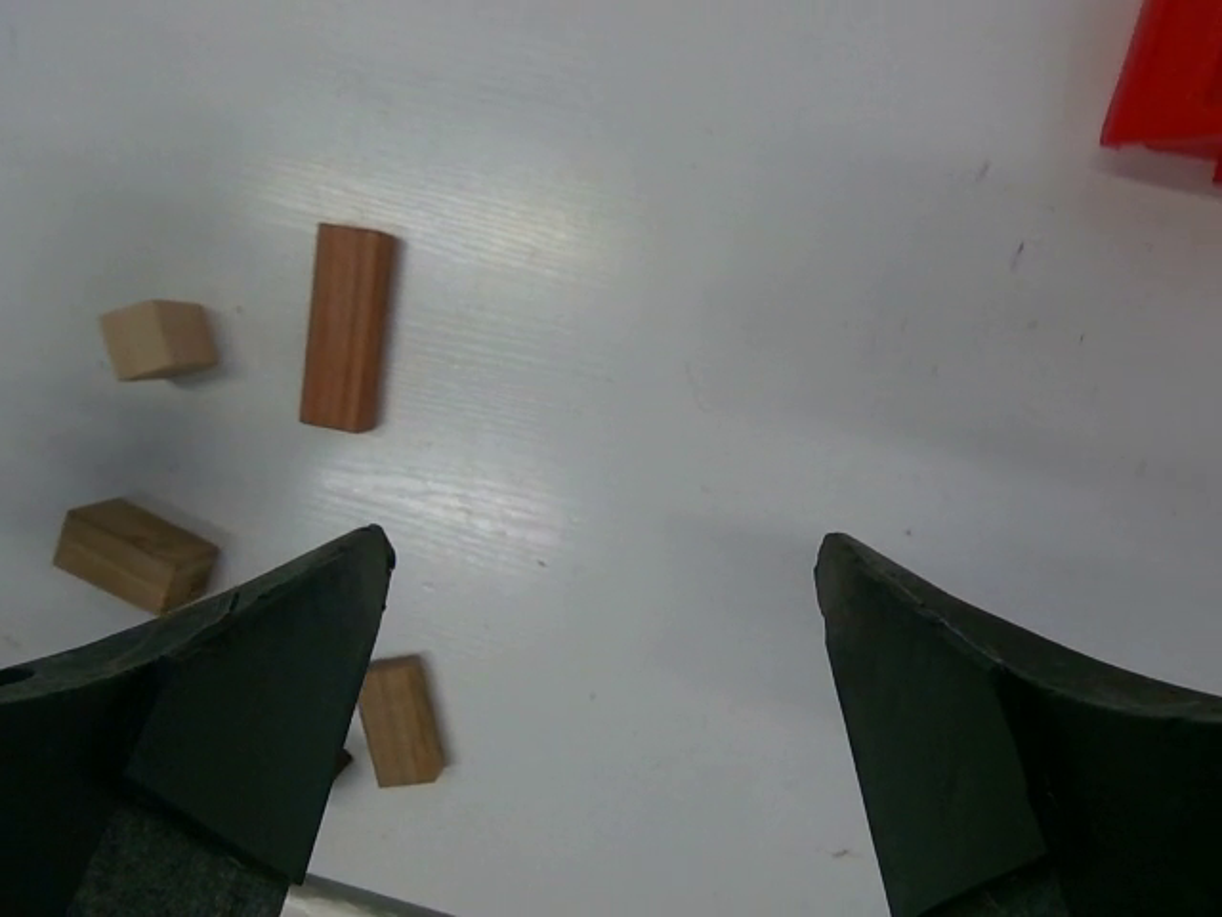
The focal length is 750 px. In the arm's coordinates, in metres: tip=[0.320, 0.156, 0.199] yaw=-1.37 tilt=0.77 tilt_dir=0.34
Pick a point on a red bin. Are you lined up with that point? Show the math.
Red bin: at (1175, 77)
Going straight down, the gripper lands at: (678, 447)
Error right in the image ≈ 0.173 m
Error up in the image ≈ 0.132 m
Image right, in the arm's axes = (cos(yaw), sin(yaw)) = (cos(-1.37), sin(-1.37)) = (0.199, -0.980)
Image up, in the arm's axes = (-sin(yaw), cos(yaw)) = (0.980, 0.199)
Move = error right × image right + error up × image up = 0.173 × (0.199, -0.980) + 0.132 × (0.980, 0.199) = (0.164, -0.143) m
Goal = tip + move = (0.320, 0.156) + (0.164, -0.143) = (0.484, 0.013) m
Distance to move = √(0.164² + (-0.143)²) = 0.218 m
Lined up (within 0.02 m)? 0.218 ≥ 0.02, so no
